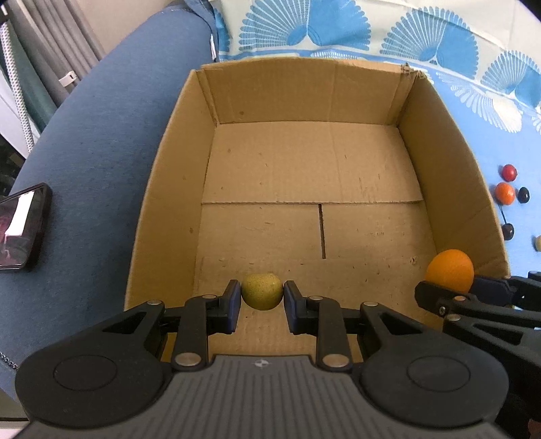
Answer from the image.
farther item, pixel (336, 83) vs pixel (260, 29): Pixel (260, 29)
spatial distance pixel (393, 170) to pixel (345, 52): 13 in
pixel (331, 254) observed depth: 10 in
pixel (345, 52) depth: 16 in
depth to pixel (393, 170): 11 in
